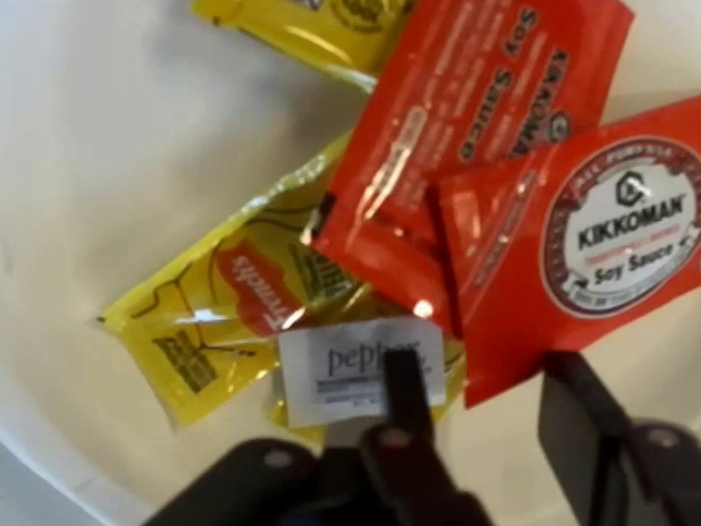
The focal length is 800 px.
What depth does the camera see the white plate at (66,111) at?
Looks like 16.1 cm.
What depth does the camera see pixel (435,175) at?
Looks like 15.2 cm.
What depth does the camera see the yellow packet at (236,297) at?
Looks like 16.9 cm.
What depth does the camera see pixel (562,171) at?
Looks like 15.8 cm.
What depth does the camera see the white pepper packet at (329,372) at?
Looks like 17.2 cm.
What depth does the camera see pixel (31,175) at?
Looks like 16.0 cm.
